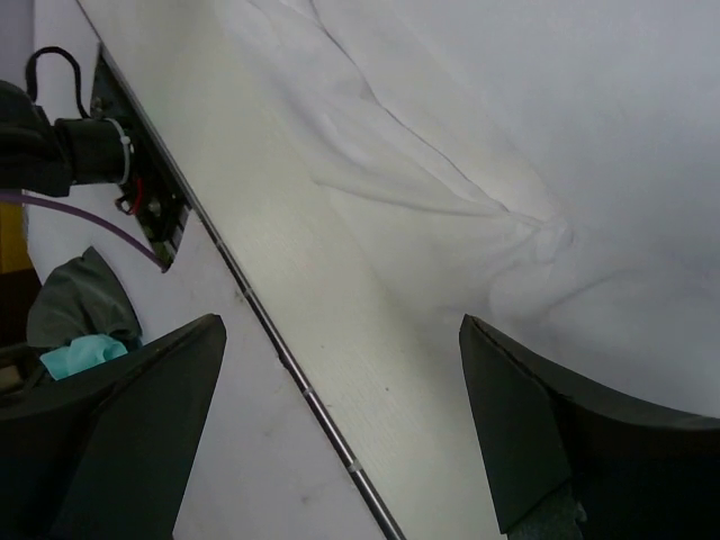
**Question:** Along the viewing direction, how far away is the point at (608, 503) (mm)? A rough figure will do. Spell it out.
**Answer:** sixty-five millimetres

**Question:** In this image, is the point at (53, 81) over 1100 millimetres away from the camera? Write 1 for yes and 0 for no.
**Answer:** 0

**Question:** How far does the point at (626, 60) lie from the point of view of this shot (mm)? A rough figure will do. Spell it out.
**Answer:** one hundred sixty millimetres

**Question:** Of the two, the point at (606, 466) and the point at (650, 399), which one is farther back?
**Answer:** the point at (650, 399)

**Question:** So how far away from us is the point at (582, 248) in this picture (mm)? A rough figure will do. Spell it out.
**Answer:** one hundred eighty-four millimetres

